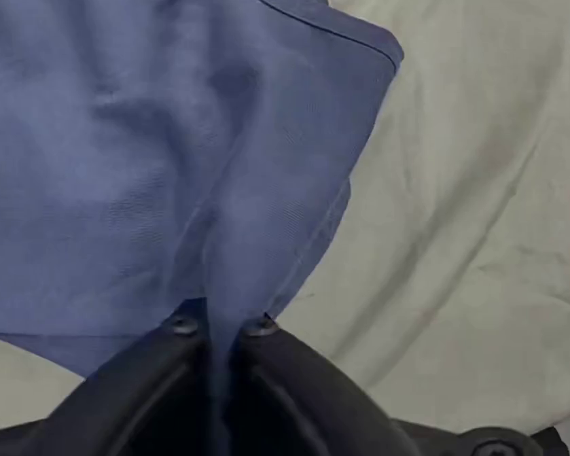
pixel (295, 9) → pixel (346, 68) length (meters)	0.04
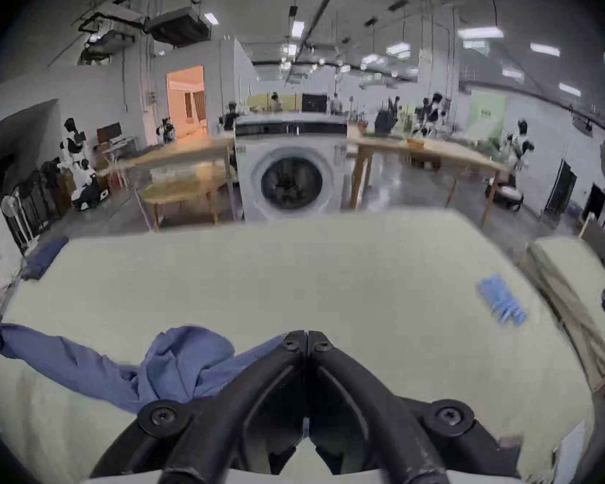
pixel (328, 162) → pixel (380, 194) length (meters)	1.63
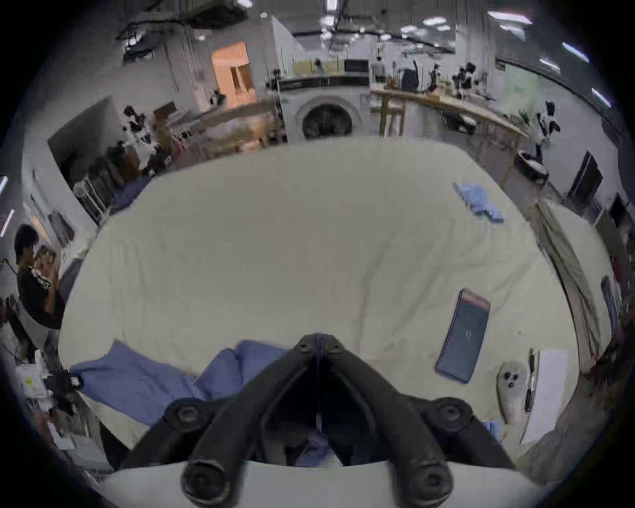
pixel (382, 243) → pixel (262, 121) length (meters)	1.92
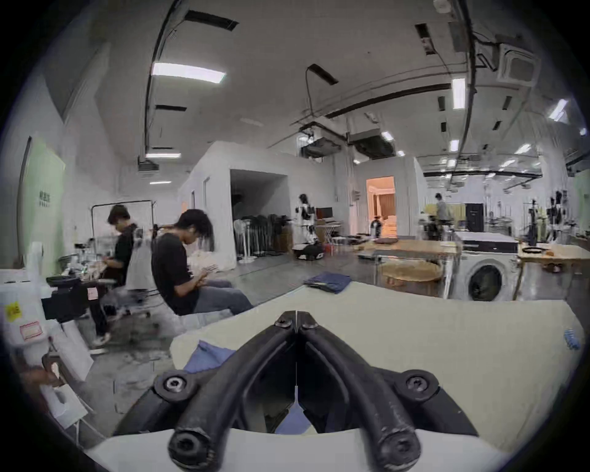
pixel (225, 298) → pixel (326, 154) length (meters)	6.43
